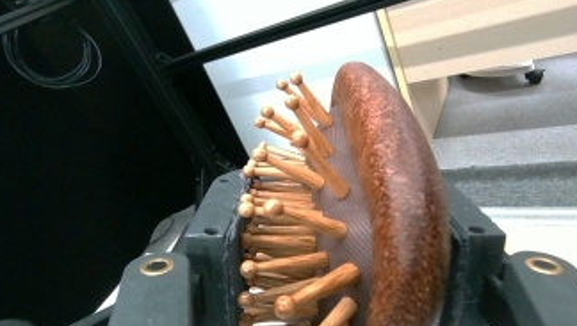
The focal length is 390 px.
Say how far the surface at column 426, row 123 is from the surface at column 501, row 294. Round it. 1.5 m
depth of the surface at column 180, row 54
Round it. 1.3 m
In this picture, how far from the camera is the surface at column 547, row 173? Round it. 1.2 m
